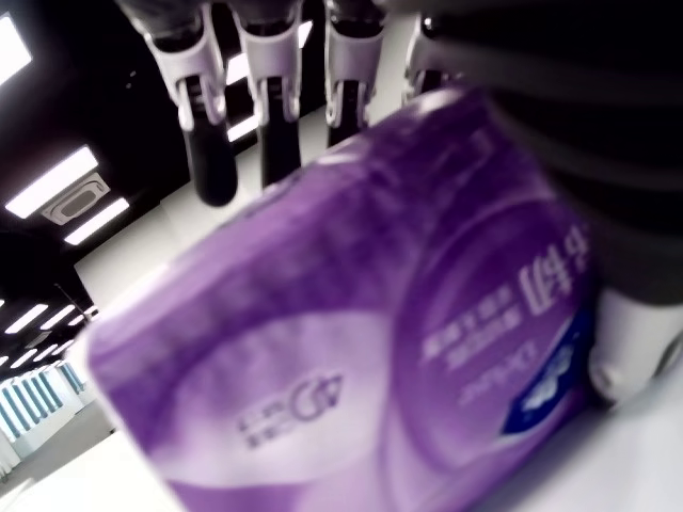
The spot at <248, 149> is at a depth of 5.17 metres.
